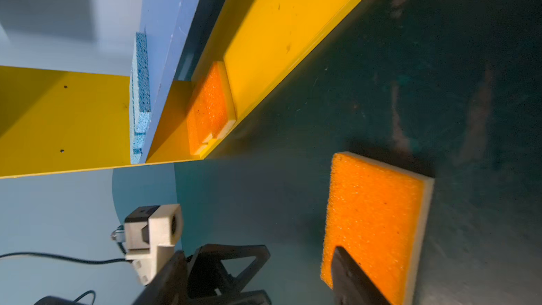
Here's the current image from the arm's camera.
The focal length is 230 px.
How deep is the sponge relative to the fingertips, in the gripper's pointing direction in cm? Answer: Looks like 6.4 centimetres.
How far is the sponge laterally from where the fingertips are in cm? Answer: Looks like 9.4 centimetres right.
